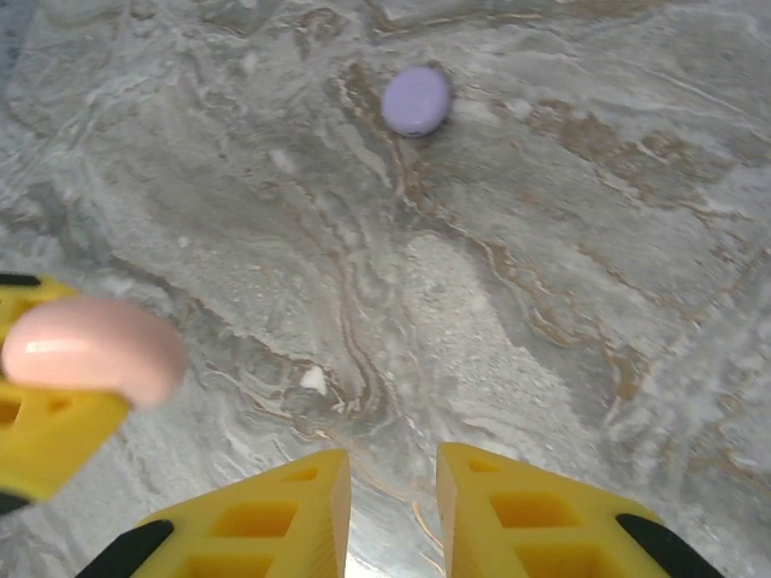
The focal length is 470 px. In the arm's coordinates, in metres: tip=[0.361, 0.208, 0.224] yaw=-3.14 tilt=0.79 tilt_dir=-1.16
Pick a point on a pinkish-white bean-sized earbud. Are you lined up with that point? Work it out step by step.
Pinkish-white bean-sized earbud: pixel (92, 343)
Spot straight below the gripper: (521, 431)
Gap right in the image ≈ -0.085 m
Gap up in the image ≈ 0.030 m
Image right, in the arm's axes = (cos(yaw), sin(yaw)) = (cos(-3.14), sin(-3.14)) = (-1.000, -0.002)
Image up, in the arm's axes = (-sin(yaw), cos(yaw)) = (0.002, -1.000)
Move = gap right × image right + gap up × image up = -0.085 × (-1.000, -0.002) + 0.030 × (0.002, -1.000) = (0.085, -0.030) m
Target = tip + move = (0.361, 0.208) + (0.085, -0.030) = (0.446, 0.178) m
Distance to move = √(0.085² + (-0.030)²) = 0.090 m
Lined up (within 0.02 m)? 0.090 ≥ 0.02, so no
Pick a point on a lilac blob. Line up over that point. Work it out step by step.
Lilac blob: pixel (416, 99)
Spot straight below the gripper: (521, 431)
Gap right in the image ≈ -0.048 m
Gap up in the image ≈ 0.223 m
Image right, in the arm's axes = (cos(yaw), sin(yaw)) = (cos(-3.14), sin(-3.14)) = (-1.000, -0.002)
Image up, in the arm's axes = (-sin(yaw), cos(yaw)) = (0.002, -1.000)
Move = gap right × image right + gap up × image up = -0.048 × (-1.000, -0.002) + 0.223 × (0.002, -1.000) = (0.048, -0.223) m
Target = tip + move = (0.361, 0.208) + (0.048, -0.223) = (0.409, -0.015) m
Distance to move = √(0.048² + (-0.223)²) = 0.228 m
Lined up already (within 0.02 m)? 0.228 ≥ 0.02, so no
